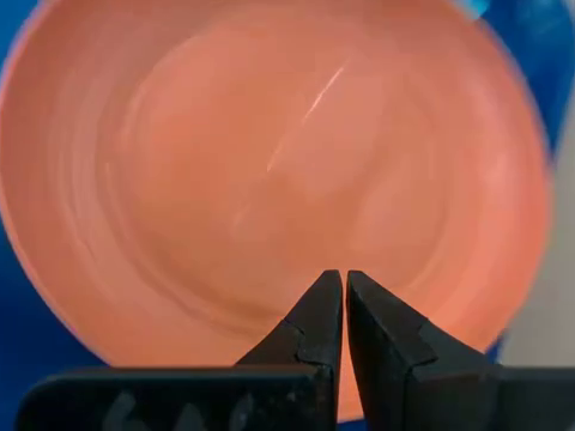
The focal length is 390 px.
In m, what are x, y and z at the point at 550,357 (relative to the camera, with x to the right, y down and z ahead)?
(0.155, 0.084, 0.217)

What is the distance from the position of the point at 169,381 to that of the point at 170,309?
17.3 cm

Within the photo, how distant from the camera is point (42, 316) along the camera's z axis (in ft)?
0.672

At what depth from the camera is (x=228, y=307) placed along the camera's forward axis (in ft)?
0.665

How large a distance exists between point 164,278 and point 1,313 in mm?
83

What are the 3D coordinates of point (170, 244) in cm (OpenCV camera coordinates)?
(-6.1, 1.5, 20.6)

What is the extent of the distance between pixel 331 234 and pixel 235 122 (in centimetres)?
8.0

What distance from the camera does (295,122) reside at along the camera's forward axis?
0.703ft

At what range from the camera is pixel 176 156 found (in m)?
0.210

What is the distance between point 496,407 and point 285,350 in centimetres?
3.4

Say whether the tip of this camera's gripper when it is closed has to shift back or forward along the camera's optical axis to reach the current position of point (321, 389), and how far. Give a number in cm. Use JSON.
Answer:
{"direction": "back", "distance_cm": 7.4}

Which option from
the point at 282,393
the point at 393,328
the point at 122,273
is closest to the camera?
the point at 282,393

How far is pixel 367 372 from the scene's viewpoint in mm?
80

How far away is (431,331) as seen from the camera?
68mm

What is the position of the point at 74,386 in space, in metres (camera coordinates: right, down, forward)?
(-0.019, 0.016, 0.036)

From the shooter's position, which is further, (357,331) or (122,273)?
(122,273)

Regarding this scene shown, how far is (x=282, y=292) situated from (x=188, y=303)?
0.048m

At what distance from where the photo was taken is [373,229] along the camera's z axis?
0.210m

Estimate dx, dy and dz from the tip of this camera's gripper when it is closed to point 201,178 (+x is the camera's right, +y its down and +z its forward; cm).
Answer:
(-6.2, -4.0, 10.3)

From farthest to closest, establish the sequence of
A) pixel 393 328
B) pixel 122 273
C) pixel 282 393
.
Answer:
1. pixel 122 273
2. pixel 393 328
3. pixel 282 393

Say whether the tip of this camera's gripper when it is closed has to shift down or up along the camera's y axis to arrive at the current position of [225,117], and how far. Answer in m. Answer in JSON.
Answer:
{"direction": "up", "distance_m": 0.073}

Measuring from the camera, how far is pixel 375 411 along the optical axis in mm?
75

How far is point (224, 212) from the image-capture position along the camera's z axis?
21.1cm

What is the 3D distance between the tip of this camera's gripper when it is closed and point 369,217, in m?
0.107

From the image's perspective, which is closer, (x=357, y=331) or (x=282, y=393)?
(x=282, y=393)

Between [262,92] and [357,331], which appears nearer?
[357,331]

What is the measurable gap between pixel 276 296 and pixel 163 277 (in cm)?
5.9
